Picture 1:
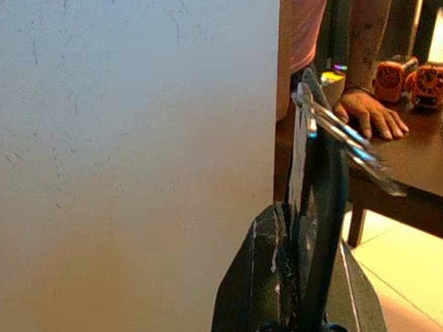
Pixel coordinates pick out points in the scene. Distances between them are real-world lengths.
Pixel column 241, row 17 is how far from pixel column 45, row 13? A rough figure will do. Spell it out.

two hundred ten millimetres

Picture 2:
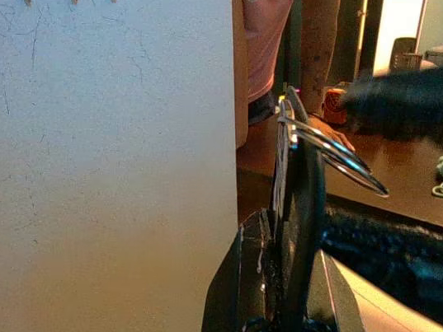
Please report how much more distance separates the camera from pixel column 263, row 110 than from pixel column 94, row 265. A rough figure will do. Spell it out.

four hundred twenty-four millimetres

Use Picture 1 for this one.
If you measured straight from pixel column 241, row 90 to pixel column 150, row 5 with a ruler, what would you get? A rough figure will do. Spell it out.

one hundred fifty-seven millimetres

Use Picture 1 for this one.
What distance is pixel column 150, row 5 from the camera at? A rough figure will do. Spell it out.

three hundred sixty-eight millimetres

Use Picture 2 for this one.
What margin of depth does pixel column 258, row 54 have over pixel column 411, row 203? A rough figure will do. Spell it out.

two hundred seventy-four millimetres

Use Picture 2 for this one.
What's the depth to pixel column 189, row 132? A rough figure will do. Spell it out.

four hundred seventy-five millimetres

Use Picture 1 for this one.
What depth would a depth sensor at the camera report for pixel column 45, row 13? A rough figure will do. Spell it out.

three hundred twenty-five millimetres

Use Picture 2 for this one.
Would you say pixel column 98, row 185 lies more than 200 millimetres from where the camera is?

yep

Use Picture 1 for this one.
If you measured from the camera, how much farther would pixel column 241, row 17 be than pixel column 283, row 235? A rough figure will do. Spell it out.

three hundred forty millimetres

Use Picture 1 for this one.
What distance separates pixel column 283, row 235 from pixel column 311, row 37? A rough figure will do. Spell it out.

eight hundred nine millimetres

